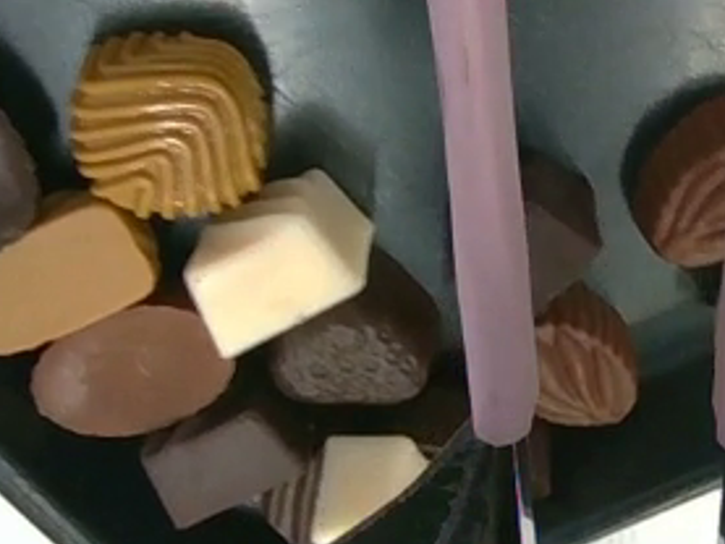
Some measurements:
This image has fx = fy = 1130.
* **the spot at pixel [263, 440] distance from viewpoint:** 21.1 centimetres
* **estimated depth of the spot at pixel [532, 142]:** 20.4 centimetres
* **the spot at pixel [365, 32] depth estimate:** 19.4 centimetres
* **point-to-point distance the spot at pixel [532, 142]–the spot at pixel [95, 236]:** 7.4 centimetres
